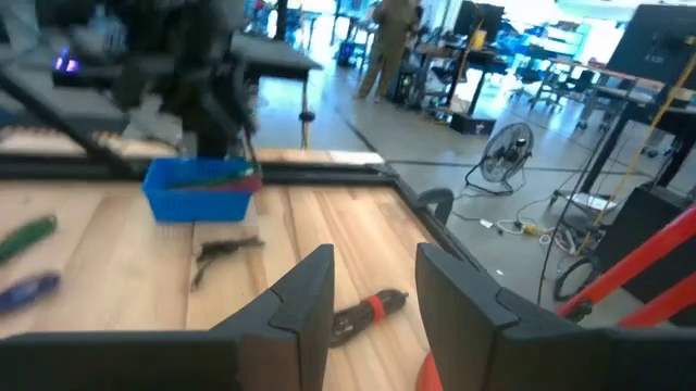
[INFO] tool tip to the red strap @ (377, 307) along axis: 25.0 centimetres
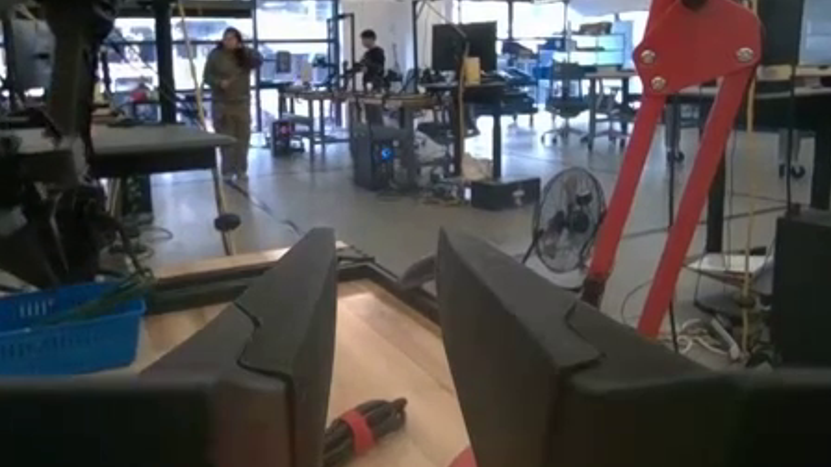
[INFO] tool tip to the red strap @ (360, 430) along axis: 24.4 centimetres
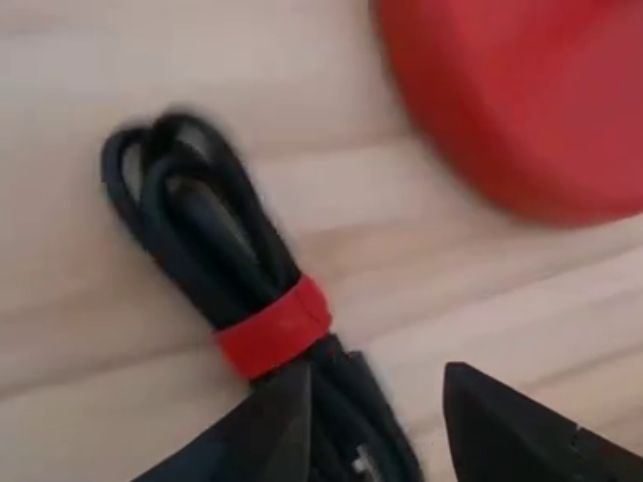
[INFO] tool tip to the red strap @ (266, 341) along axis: 1.9 centimetres
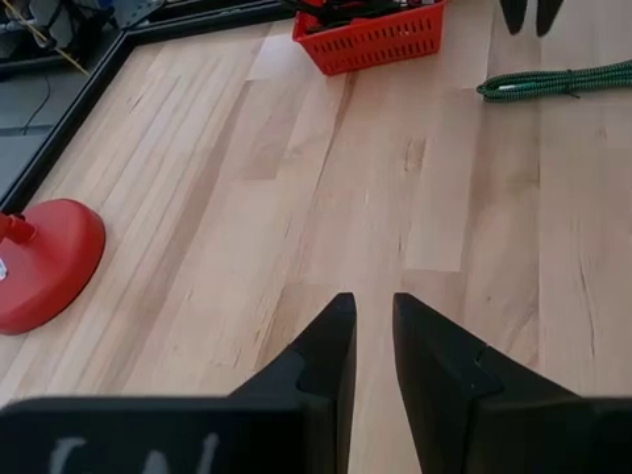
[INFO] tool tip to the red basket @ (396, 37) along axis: 36.3 centimetres
